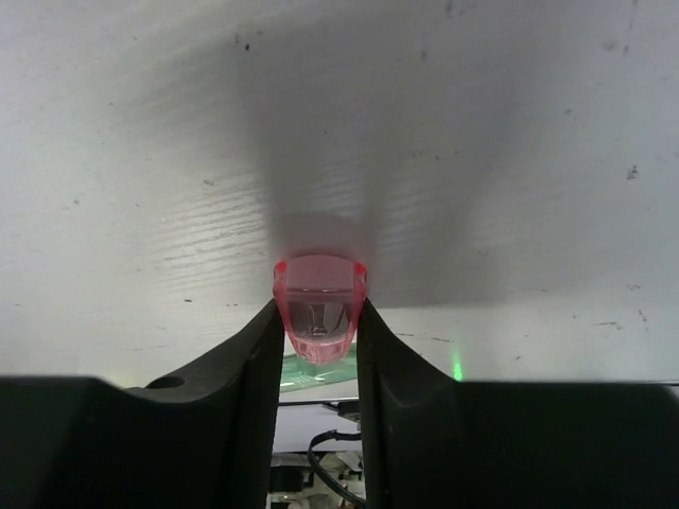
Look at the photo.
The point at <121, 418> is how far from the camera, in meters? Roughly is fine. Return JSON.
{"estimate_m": 0.04}
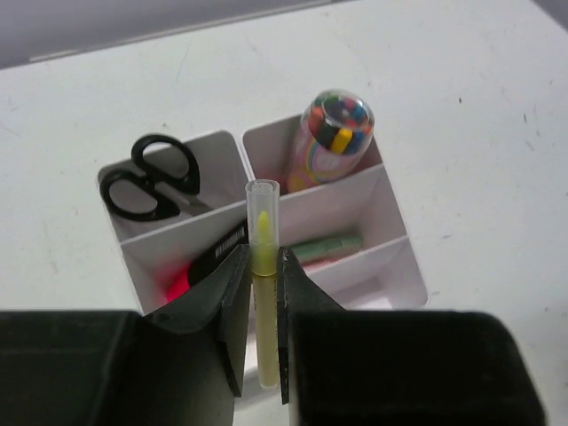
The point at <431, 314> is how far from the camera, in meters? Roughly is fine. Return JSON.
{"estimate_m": 0.03}
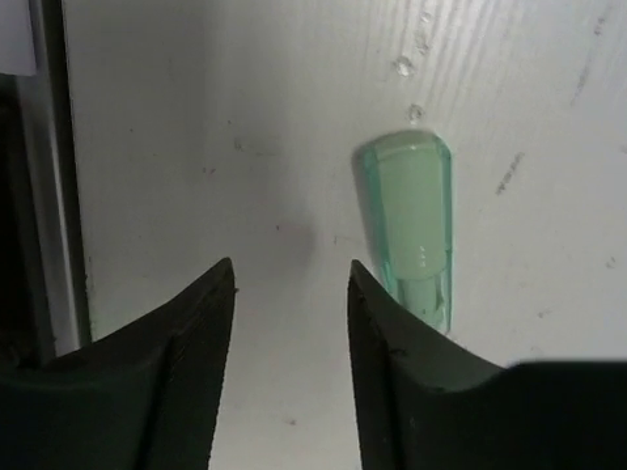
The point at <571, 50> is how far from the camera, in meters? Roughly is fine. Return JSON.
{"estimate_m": 0.15}
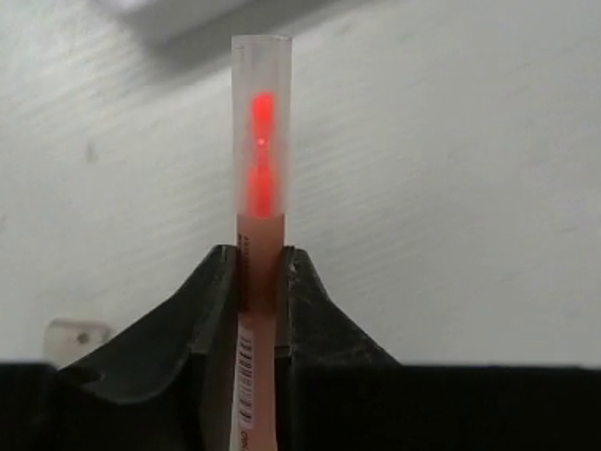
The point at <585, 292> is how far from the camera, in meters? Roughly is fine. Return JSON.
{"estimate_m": 0.25}
